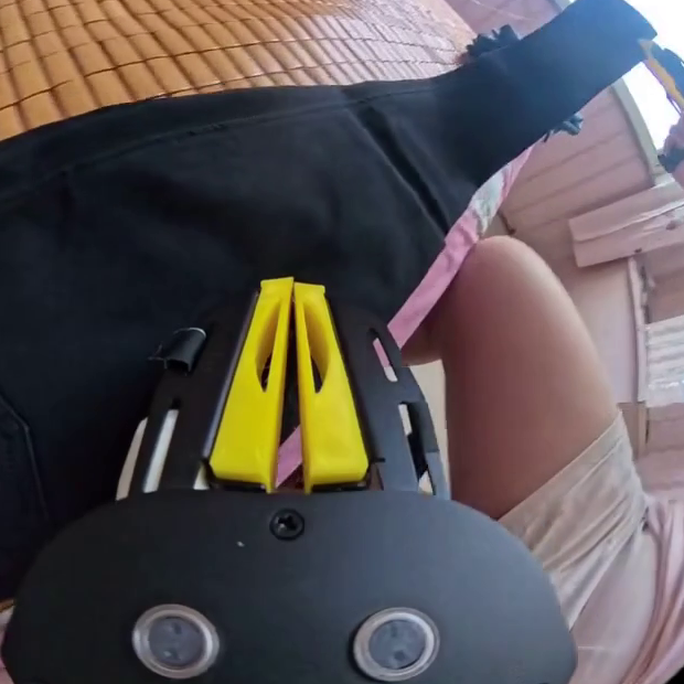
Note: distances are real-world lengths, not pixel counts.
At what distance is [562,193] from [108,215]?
2011mm

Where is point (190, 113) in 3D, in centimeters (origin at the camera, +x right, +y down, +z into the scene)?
(-10.0, -15.2, 15.3)

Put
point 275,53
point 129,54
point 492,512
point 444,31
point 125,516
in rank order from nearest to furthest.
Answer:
point 125,516, point 129,54, point 275,53, point 492,512, point 444,31

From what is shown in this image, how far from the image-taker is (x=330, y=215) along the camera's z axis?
0.706 feet

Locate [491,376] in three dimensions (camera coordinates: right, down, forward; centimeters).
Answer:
(16.4, 4.2, 32.5)

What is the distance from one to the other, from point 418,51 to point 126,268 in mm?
596

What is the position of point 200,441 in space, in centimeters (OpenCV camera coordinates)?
(-3.2, 2.4, 6.6)

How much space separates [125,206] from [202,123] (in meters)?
0.083

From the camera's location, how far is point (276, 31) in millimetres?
216

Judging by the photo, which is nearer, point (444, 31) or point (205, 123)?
point (205, 123)

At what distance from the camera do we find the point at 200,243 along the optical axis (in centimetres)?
16.3

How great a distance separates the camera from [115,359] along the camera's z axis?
0.436 feet

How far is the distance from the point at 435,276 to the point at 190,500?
0.307 m

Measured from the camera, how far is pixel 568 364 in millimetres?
286

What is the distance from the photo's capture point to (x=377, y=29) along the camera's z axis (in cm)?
32.8

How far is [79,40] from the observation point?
103mm

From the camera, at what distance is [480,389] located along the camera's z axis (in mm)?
336

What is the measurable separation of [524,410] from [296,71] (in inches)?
16.07

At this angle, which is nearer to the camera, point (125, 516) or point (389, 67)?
point (125, 516)

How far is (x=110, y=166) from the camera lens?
12.4 cm

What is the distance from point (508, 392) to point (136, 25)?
504mm

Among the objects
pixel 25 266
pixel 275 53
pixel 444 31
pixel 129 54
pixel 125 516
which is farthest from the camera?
pixel 444 31
